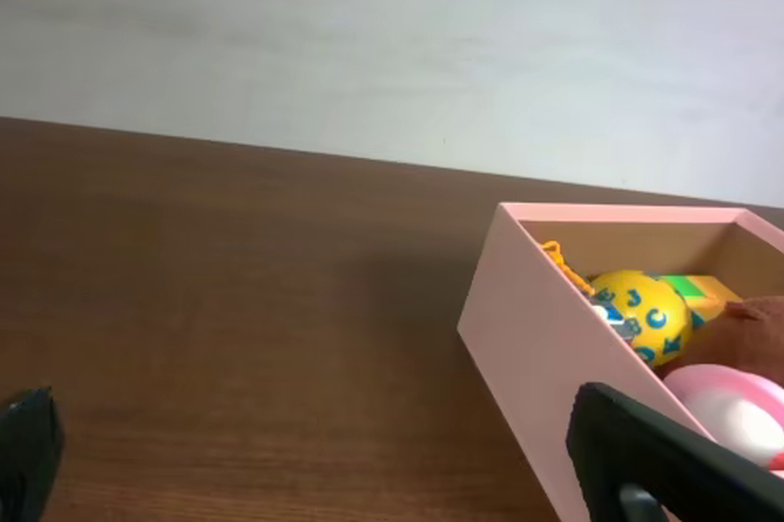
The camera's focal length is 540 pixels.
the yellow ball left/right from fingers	Right: 20.2 centimetres.
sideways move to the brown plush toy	Right: 24.6 centimetres.
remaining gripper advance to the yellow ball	20.9 centimetres.
